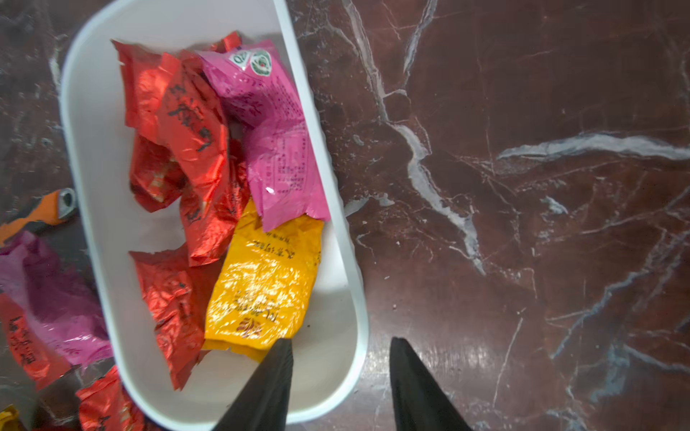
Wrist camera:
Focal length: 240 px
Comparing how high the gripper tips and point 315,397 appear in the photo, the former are higher.
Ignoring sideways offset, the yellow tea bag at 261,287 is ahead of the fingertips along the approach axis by 5.8 cm.
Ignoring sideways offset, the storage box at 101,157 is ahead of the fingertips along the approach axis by 10.1 cm.
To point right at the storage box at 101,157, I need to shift 16.5 cm to the left and 4.5 cm up.
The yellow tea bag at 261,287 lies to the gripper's left.
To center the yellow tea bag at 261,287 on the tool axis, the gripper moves 5.2 cm to the left and 2.4 cm down.
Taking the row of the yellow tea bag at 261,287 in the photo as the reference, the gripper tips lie below it.
